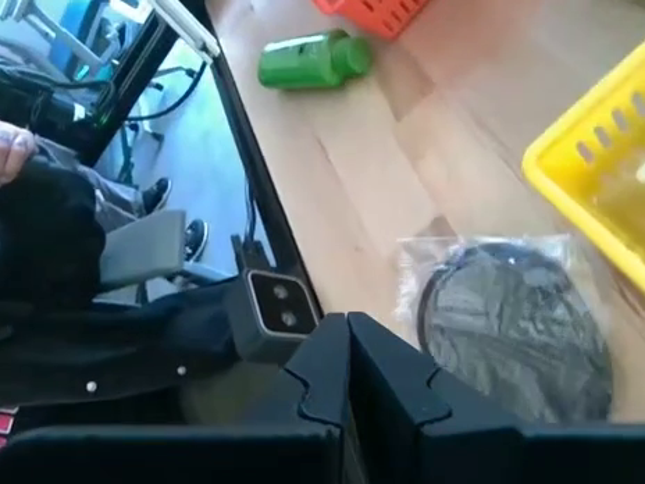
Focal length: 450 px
Query: Is the green bottle more than 2.3 in in width?
Result: no
Query: Would you say the cap seen at (x=350, y=53) is wider than 2 in?
Result: no
Query: distance camera the green bottle
Reply in plain English.
Result: It's 12.3 in away.
